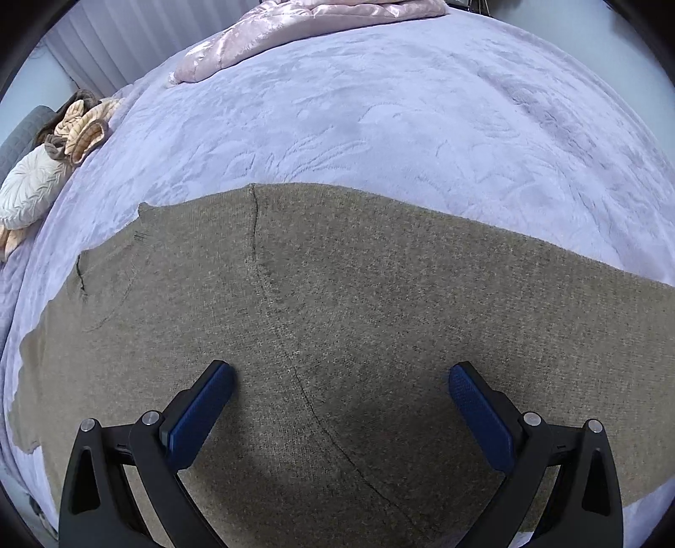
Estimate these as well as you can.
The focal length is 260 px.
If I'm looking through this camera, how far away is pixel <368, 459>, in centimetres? 8.5
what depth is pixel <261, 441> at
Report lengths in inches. 3.6
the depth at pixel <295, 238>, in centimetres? 11.9
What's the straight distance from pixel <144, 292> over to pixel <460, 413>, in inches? 7.2
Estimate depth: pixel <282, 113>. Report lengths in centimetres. 16.8
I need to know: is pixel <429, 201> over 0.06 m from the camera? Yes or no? yes
